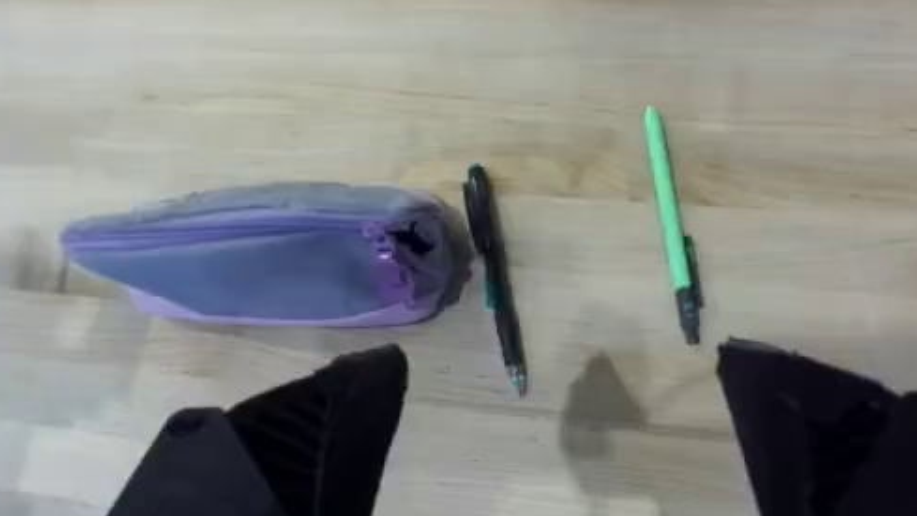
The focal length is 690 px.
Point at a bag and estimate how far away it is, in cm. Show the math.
Position in the image: (259, 256)
Edge pixels: (64, 254), (469, 254)
Size in the image = 469 − 64 = 405 px
True size ≈ 22.7 cm
Depth = focal length × true size / size in the image = 690 × 22.7 / 405 = 38.7 cm
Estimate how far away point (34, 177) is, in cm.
50.1
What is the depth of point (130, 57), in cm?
49.8
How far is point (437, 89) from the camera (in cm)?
44.9
